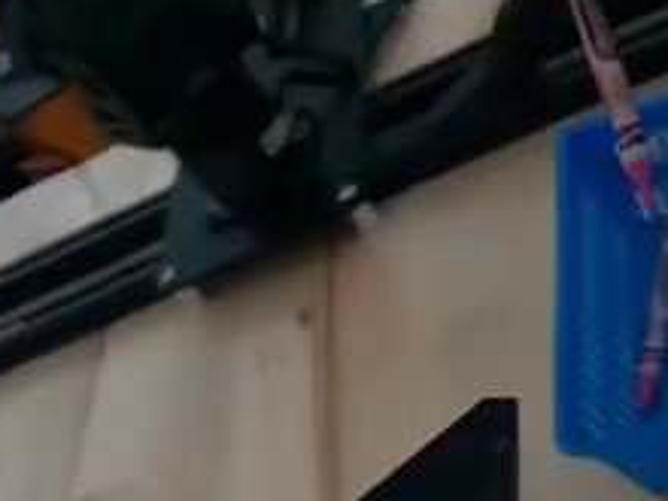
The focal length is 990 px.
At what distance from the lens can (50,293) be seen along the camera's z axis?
0.631 m

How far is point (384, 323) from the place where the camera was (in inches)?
18.07

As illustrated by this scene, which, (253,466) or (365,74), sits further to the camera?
(365,74)

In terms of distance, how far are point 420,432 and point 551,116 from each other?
0.594 feet

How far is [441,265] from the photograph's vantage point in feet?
1.516

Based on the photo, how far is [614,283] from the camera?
0.362 meters

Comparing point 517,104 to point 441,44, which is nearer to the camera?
point 517,104

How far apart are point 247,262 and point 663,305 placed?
234 mm

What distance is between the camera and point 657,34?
1.527 feet

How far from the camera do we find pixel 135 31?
45.6 cm

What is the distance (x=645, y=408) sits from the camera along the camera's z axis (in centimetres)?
33.9

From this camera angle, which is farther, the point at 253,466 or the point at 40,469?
the point at 40,469

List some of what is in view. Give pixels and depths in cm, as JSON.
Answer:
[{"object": "held pinkish-red crayon", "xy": [602, 59], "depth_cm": 30.7}]

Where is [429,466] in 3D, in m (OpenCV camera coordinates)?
(0.008, 0.019, 0.085)

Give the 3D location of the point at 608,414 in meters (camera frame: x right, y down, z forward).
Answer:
(0.091, 0.055, 0.317)

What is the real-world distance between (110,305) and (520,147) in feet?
0.808

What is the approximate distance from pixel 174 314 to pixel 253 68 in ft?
0.454

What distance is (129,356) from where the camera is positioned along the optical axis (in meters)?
0.555
